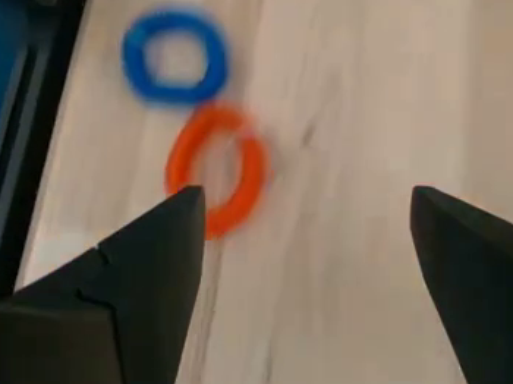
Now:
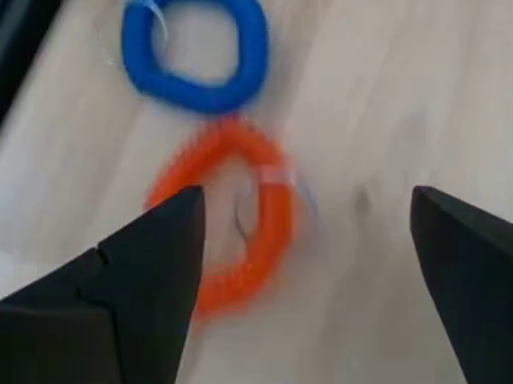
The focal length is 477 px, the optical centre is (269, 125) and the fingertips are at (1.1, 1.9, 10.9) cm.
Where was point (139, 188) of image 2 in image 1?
[160, 164]
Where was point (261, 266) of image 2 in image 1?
[249, 197]
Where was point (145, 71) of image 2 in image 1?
[144, 84]
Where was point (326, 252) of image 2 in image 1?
[290, 179]
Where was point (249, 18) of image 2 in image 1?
[208, 34]
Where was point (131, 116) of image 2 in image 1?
[141, 115]
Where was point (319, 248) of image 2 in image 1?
[285, 176]
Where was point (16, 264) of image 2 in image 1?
[83, 238]
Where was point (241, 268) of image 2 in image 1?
[236, 198]
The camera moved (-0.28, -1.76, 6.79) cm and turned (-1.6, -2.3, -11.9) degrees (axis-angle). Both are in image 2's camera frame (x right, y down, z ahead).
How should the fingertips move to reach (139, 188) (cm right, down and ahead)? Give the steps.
Same point in image 1: (160, 164)
Lens distortion: small
Without the rotation = (160, 164) rotated by (1.6, 2.3, 11.9) degrees = (176, 129)
Parallax in y = 129 − 188 = -59 px
Pixels from centre = 129 − 125 = 4 px
Depth = (focal length × move down − pixels from centre × move ahead) / parallax = (477 × (-1.76) − 4 × 6.79) / (-59) = (-839.52 − 27.16) / (-59) = -866.68 / (-59) = 14.7 cm
Right of the camera = (x − centre x) × depth / focal length = (139 − 269) × 14.7 / 477 = -4.0 cm
Down from the camera = (y − centre y) × depth / focal length = (188 − 125) × 14.7 / 477 = 1.9 cm
From the fingertips = (right, down, depth) − fingertips = (-4.0, 1.9, 14.7) − (1.1, 1.9, 10.9) = (-5.1, 0.0, 3.8) cm
If I closed now, would that point be between the fingertips? no
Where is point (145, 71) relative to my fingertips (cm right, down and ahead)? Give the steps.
Same point in image 1: (144, 84)
Lens distortion: small
Without the rotation = (144, 84) rotated by (1.6, 2.3, 11.9) degrees = (176, 48)
Parallax in x = 176 − 145 = 31 px
Pixels from centre = 176 − 269 = -93 px
Depth = (focal length × move right − pixels from centre × move ahead) / parallax = (477 × (-0.28) − (-93) × 6.79) / 31 = (-133.56 − (-631.47)) / 31 = 497.91 / 31 = 16.1 cm
Right of the camera = (x − centre x) × depth / focal length = (145 − 269) × 16.1 / 477 = -4.2 cm
Down from the camera = (y − centre y) × depth / focal length = (71 − 125) × 16.1 / 477 = -1.8 cm
From the fingertips = (right, down, depth) − fingertips = (-4.2, -1.8, 16.1) − (1.1, 1.9, 10.9) = (-5.3, -3.7, 5.2) cm
If I closed now, would that point be between the fingertips? no
